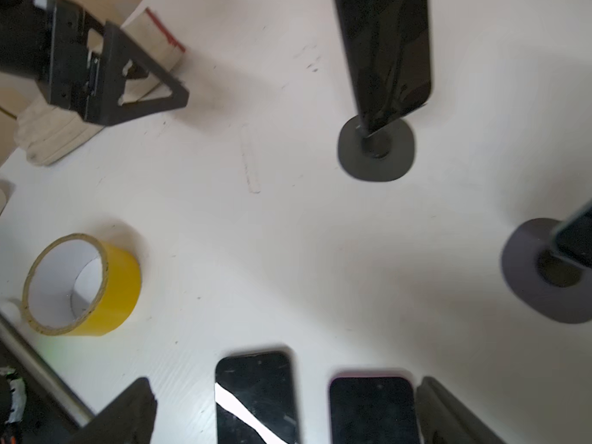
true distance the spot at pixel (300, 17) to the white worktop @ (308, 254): 304 mm.
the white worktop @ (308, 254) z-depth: 290 mm.
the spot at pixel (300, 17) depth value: 398 mm.
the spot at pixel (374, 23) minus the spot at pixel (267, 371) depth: -38 mm.
